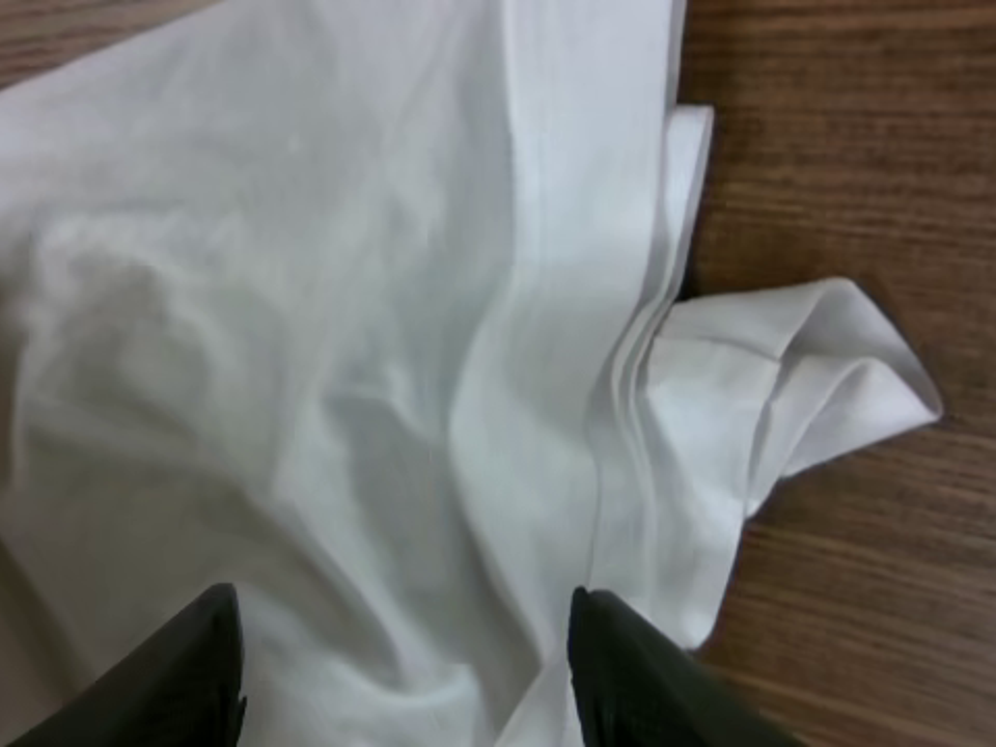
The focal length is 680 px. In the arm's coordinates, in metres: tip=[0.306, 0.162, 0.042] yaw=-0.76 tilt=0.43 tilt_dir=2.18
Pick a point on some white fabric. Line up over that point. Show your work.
White fabric: at (328, 380)
Where the gripper would land: (532, 450)
Error right in the image ≈ -0.051 m
Error up in the image ≈ 0.008 m
Image right, in the arm's axes = (cos(yaw), sin(yaw)) = (cos(-0.76), sin(-0.76)) = (0.725, -0.689)
Image up, in the arm's axes = (-sin(yaw), cos(yaw)) = (0.689, 0.725)
Move = error right * image right + error up * image up = -0.051 * (0.725, -0.689) + 0.008 * (0.689, 0.725) = (-0.031, 0.041) m
Goal = tip + move = (0.306, 0.162) + (-0.031, 0.041) = (0.275, 0.203) m
Distance to move = sqrt((-0.031)^2 + 0.041^2) = 0.051 m
Lined up before the move (within 0.02 m)? 0.051 >= 0.02, so no
